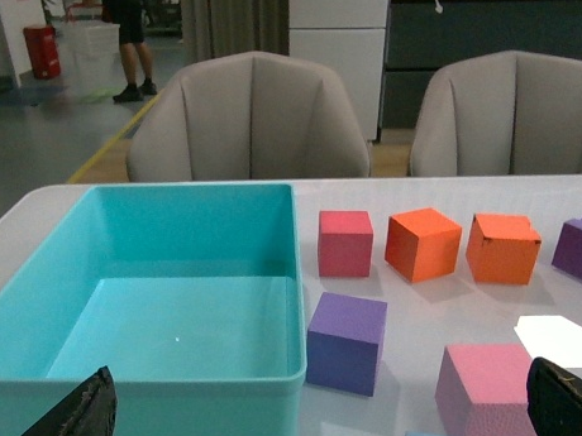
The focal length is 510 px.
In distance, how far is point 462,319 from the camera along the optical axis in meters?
0.529

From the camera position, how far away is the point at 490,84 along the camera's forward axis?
1108mm

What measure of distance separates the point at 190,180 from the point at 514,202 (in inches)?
25.57

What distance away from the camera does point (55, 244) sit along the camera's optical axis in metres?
0.476

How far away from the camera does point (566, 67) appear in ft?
3.636

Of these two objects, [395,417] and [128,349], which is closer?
[395,417]

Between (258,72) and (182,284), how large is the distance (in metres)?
0.643

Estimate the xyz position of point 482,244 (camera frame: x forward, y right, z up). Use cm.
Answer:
(56.7, 21.0, -3.0)

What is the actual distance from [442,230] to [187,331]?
298 mm

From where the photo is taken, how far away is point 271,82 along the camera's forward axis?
108.4 cm

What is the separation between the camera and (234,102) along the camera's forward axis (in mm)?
1095

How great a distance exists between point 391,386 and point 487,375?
100mm

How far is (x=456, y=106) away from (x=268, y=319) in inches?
29.65

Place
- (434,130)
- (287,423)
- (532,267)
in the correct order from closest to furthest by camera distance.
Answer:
(287,423) → (532,267) → (434,130)

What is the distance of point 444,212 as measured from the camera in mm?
765

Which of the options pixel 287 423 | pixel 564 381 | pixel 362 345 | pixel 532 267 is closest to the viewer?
pixel 564 381

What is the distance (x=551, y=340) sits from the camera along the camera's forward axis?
499 millimetres

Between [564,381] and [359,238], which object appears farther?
[359,238]

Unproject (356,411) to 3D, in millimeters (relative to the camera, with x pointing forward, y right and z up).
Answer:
(412, 54, -161)

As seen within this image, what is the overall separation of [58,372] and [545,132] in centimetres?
106.1

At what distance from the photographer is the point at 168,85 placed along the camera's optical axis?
3.567 feet

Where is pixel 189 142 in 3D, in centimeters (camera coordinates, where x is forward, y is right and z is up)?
(109.6, -22.1, 16.3)

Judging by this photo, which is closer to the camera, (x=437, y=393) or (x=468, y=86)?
(x=437, y=393)
